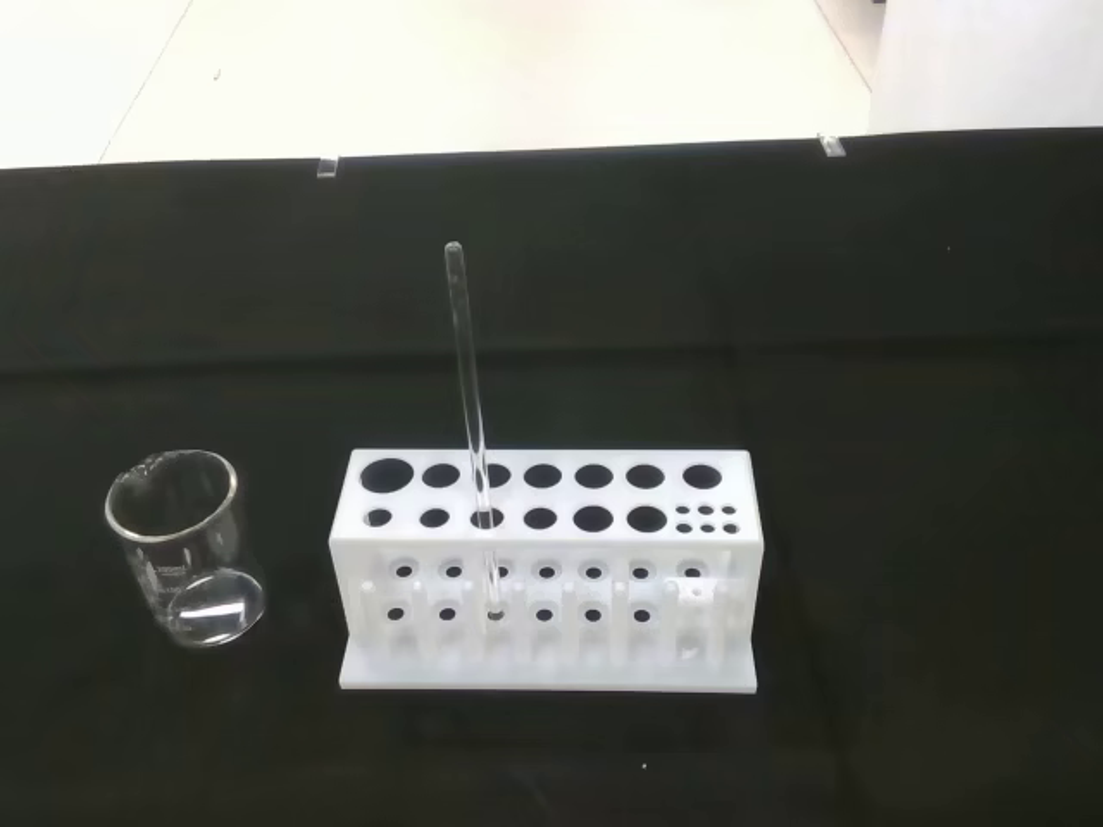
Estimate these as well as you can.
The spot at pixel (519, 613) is 3.6 cm above the table.
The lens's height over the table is 49.6 cm.
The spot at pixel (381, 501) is 8.7 cm above the table.
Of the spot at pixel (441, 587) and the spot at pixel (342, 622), the spot at pixel (441, 587) is higher.
